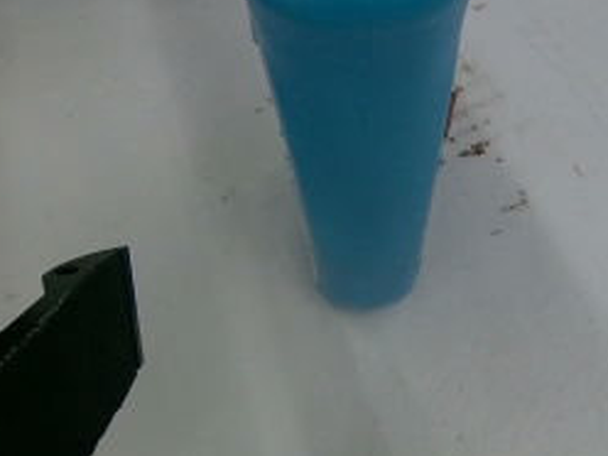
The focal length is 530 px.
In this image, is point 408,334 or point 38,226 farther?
point 38,226

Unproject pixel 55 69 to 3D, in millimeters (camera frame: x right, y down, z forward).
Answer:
(-137, -88, 300)

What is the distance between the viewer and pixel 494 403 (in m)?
0.20

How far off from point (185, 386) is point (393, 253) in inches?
4.11

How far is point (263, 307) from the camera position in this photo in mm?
226

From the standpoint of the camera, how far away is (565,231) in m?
0.23

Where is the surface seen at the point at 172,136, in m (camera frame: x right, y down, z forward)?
(-0.066, -0.046, 0.271)

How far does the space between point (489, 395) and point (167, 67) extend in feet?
0.75

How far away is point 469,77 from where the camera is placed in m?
0.27

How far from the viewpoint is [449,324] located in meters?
0.21

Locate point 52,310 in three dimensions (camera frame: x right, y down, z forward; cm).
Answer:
(-3.5, 1.1, 7.4)

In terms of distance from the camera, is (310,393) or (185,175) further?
(185,175)

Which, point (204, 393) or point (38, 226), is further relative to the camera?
point (38, 226)

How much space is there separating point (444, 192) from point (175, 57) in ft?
0.54

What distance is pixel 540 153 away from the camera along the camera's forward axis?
0.810 feet

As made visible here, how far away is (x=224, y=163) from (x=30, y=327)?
19.6cm

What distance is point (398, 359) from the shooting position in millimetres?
211

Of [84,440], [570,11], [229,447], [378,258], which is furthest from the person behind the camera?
[570,11]

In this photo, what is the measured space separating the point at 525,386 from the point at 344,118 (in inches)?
5.74

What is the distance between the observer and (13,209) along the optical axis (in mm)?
261

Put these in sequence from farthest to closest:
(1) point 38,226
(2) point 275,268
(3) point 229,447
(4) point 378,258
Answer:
(1) point 38,226 > (2) point 275,268 > (3) point 229,447 > (4) point 378,258

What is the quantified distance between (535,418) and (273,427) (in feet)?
0.33

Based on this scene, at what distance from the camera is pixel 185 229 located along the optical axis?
0.809 ft
